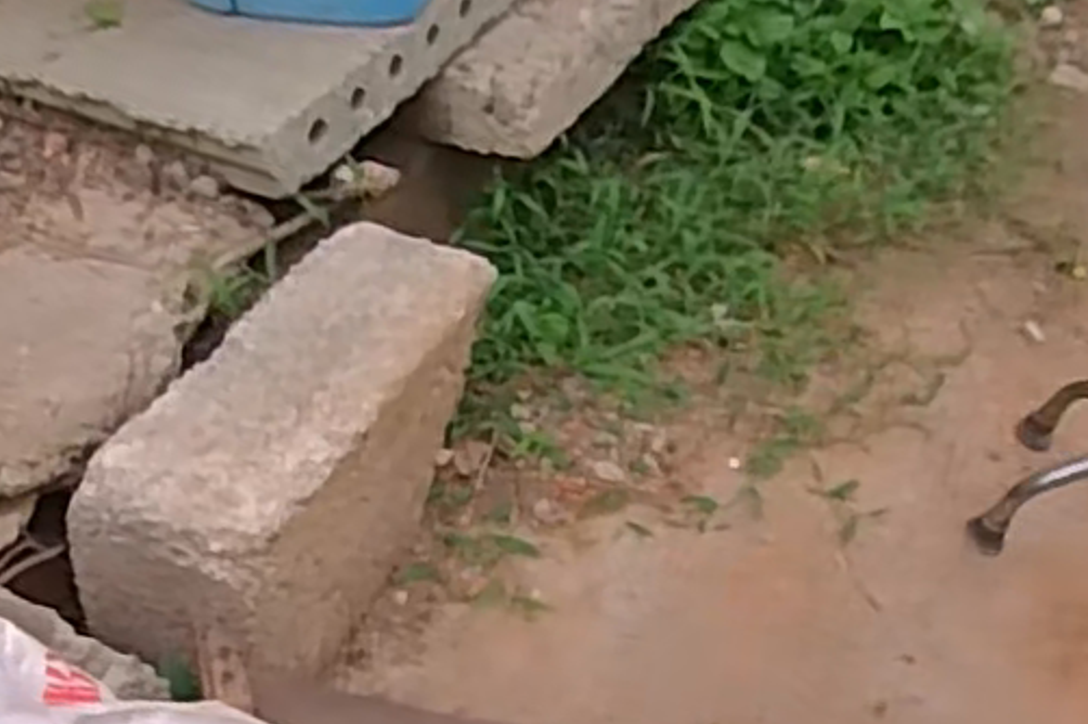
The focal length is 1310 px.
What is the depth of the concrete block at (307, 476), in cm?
97.5
